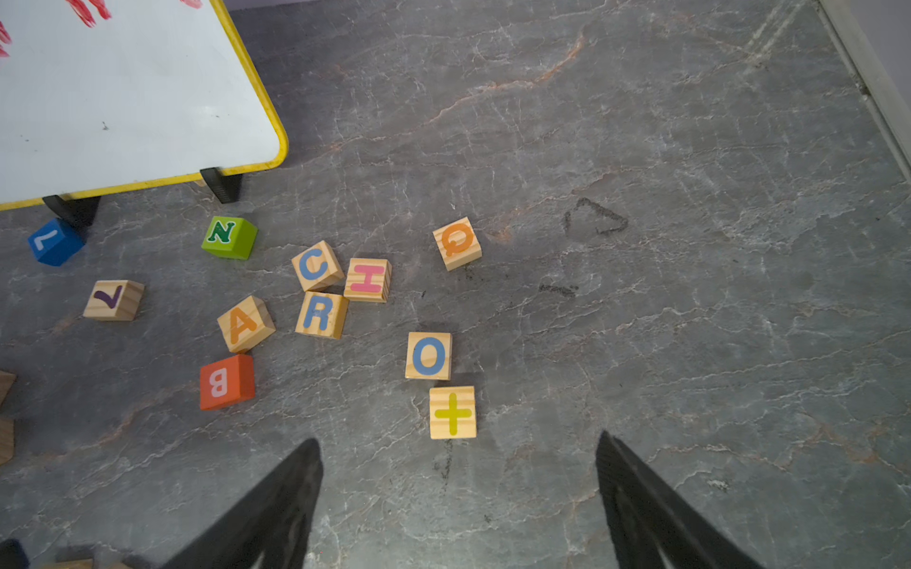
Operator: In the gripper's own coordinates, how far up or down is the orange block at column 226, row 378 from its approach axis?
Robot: 7.4 centimeters down
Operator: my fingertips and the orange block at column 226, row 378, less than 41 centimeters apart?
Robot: yes
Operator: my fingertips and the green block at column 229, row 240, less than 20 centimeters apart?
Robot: no
